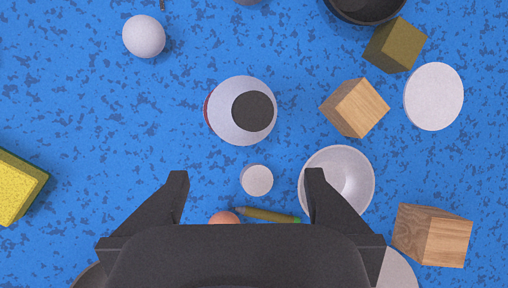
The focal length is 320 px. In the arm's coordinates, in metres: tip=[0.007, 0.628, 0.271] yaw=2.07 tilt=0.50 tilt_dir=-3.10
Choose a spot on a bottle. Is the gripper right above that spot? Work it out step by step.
Bottle: at (242, 111)
Spot straight below the gripper: (212, 137)
Gap right in the picture ≈ 0.012 m
Gap up in the picture ≈ 0.031 m
Picture right, in the arm's axes = (cos(yaw), sin(yaw)) = (cos(2.07), sin(2.07)) = (-0.479, 0.878)
Picture up, in the arm's axes = (-sin(yaw), cos(yaw)) = (-0.878, -0.479)
Move = gap right × picture right + gap up × picture up = 0.012 × (-0.479, 0.878) + 0.031 × (-0.878, -0.479) = (-0.033, -0.004) m
Goal = tip + move = (0.007, 0.628) + (-0.033, -0.004) = (-0.026, 0.624) m
Distance to move = √((-0.033)² + (-0.004)²) = 0.033 m
Lined up (within 0.02 m)? 0.033 ≥ 0.02, so no
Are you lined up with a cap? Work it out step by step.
Cap: at (256, 179)
Spot straight below the gripper: (212, 137)
Gap right in the picture ≈ 0.049 m
Gap up in the picture ≈ -0.051 m
Picture right, in the arm's axes = (cos(yaw), sin(yaw)) = (cos(2.07), sin(2.07)) = (-0.479, 0.878)
Picture up, in the arm's axes = (-sin(yaw), cos(yaw)) = (-0.878, -0.479)
Move = gap right × picture right + gap up × picture up = 0.049 × (-0.479, 0.878) + (-0.051) × (-0.878, -0.479) = (0.021, 0.067) m
Goal = tip + move = (0.007, 0.628) + (0.021, 0.067) = (0.028, 0.695) m
Distance to move = √(0.021² + 0.067²) = 0.070 m
Lined up (within 0.02 m)? 0.070 ≥ 0.02, so no
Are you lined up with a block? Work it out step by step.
Block: at (354, 108)
Spot straight below the gripper: (212, 137)
Gap right in the picture ≈ 0.155 m
Gap up in the picture ≈ 0.030 m
Picture right, in the arm's axes = (cos(yaw), sin(yaw)) = (cos(2.07), sin(2.07)) = (-0.479, 0.878)
Picture up, in the arm's axes = (-sin(yaw), cos(yaw)) = (-0.878, -0.479)
Move = gap right × picture right + gap up × picture up = 0.155 × (-0.479, 0.878) + 0.030 × (-0.878, -0.479) = (-0.101, 0.122) m
Goal = tip + move = (0.007, 0.628) + (-0.101, 0.122) = (-0.094, 0.750) m
Distance to move = √((-0.101)² + 0.122²) = 0.158 m
Lined up (within 0.02 m)? 0.158 ≥ 0.02, so no
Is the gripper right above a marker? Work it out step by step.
Marker: at (266, 215)
Spot straight below the gripper: (212, 137)
Gap right in the picture ≈ 0.061 m
Gap up in the picture ≈ -0.097 m
Picture right, in the arm's axes = (cos(yaw), sin(yaw)) = (cos(2.07), sin(2.07)) = (-0.479, 0.878)
Picture up, in the arm's axes = (-sin(yaw), cos(yaw)) = (-0.878, -0.479)
Move = gap right × picture right + gap up × picture up = 0.061 × (-0.479, 0.878) + (-0.097) × (-0.878, -0.479) = (0.056, 0.100) m
Goal = tip + move = (0.007, 0.628) + (0.056, 0.100) = (0.063, 0.728) m
Distance to move = √(0.056² + 0.100²) = 0.115 m
Lined up (within 0.02 m)? 0.115 ≥ 0.02, so no
